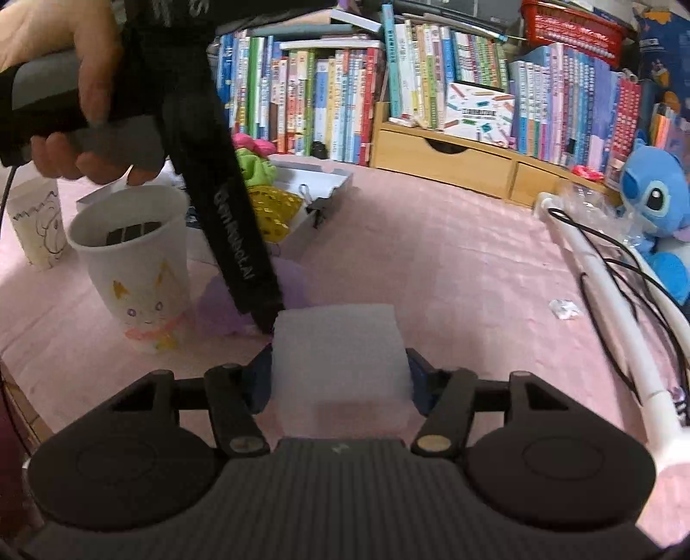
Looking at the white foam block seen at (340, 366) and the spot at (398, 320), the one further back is the spot at (398, 320).
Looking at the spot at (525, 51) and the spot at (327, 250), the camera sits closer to the spot at (327, 250).
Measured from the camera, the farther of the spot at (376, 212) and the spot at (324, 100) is the spot at (324, 100).
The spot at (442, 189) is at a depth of 48.5 centimetres.
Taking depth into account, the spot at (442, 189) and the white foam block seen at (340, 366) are 43.8 centimetres apart.
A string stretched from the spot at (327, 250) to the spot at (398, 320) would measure 10.7 centimetres.
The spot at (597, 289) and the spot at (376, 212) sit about 26.6 centimetres from each other.
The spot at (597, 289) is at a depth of 22.5 centimetres.
